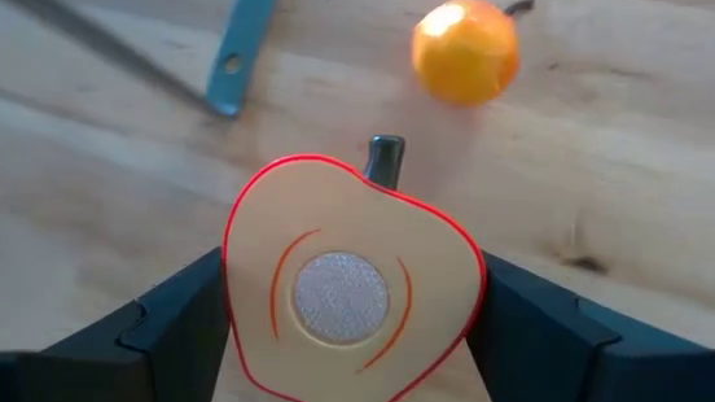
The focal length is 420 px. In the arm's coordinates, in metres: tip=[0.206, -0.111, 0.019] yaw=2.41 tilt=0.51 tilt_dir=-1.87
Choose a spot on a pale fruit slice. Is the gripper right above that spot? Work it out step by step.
Pale fruit slice: pixel (316, 215)
Where the gripper would land: (349, 259)
Offset right in the picture: about -0.003 m
Offset up in the picture: about 0.011 m
Picture right, in the arm's axes = (cos(yaw), sin(yaw)) = (cos(2.41), sin(2.41)) = (-0.744, 0.668)
Picture up, in the arm's axes = (-sin(yaw), cos(yaw)) = (-0.668, -0.744)
Move = offset right * picture right + offset up * picture up = -0.003 * (-0.744, 0.668) + 0.011 * (-0.668, -0.744) = (-0.005, -0.010) m
Goal = tip + move = (0.206, -0.111) + (-0.005, -0.010) = (0.201, -0.121) m
Length of the move = sqrt((-0.005)^2 + (-0.010)^2) = 0.011 m
Lined up (within 0.02 m)? 0.011 < 0.02, so yes
